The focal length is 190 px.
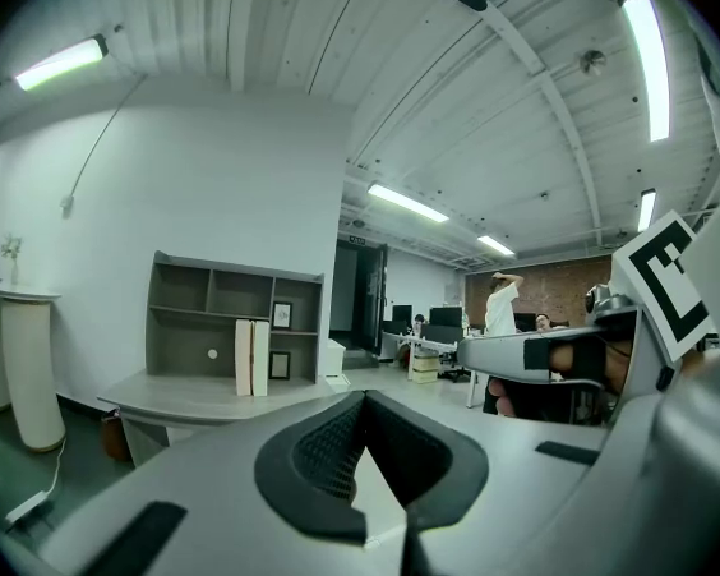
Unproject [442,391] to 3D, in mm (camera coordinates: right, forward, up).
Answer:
(1252, 2558, -1552)

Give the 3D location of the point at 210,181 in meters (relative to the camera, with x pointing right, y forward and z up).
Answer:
(-0.853, 0.872, 0.622)

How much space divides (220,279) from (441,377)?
371.1 cm

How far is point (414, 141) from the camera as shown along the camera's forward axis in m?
1.68

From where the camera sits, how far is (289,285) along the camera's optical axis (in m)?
1.06

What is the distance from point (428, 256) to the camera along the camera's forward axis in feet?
14.57

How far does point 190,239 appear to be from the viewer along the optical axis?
0.82 metres

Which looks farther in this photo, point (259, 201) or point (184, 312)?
point (259, 201)

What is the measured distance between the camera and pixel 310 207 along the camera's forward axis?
3.751ft

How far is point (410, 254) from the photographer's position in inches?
175.30

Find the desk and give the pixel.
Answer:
(183,394)

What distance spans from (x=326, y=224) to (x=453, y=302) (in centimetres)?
472.2

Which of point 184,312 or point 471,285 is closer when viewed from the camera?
point 184,312

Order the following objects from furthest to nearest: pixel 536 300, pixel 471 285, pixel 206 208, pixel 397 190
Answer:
pixel 471 285 → pixel 536 300 → pixel 397 190 → pixel 206 208

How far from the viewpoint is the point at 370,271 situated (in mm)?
4169

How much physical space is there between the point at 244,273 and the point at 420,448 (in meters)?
1.00

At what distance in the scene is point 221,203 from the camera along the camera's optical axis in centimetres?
90.3

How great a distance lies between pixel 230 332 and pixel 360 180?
2082mm
